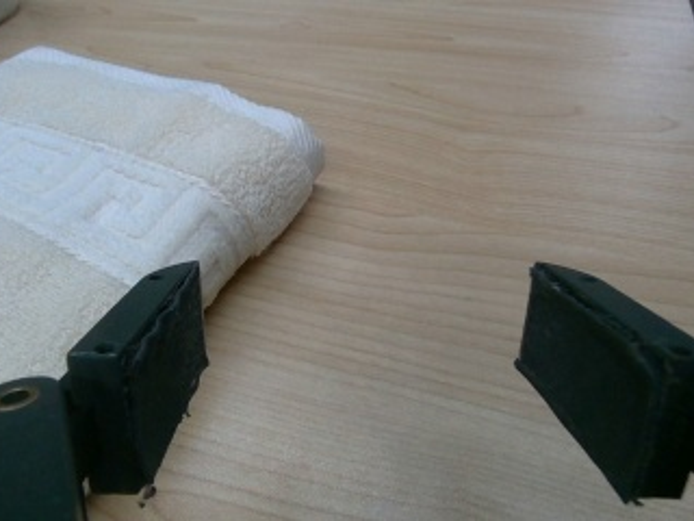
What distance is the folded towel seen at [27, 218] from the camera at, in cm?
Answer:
14.8 cm.
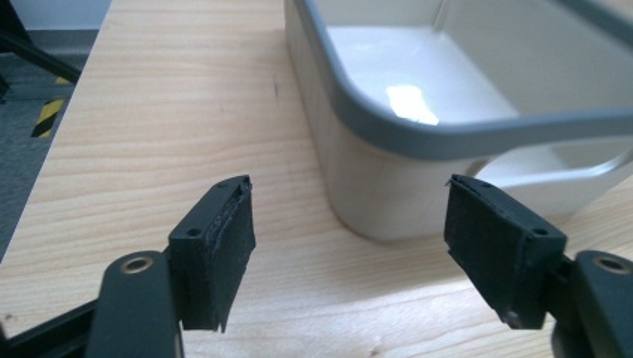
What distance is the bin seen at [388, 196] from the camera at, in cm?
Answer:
14.9 cm.
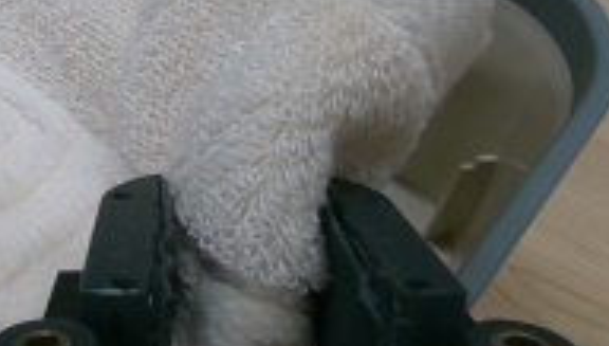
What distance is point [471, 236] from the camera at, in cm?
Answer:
20.3 cm.
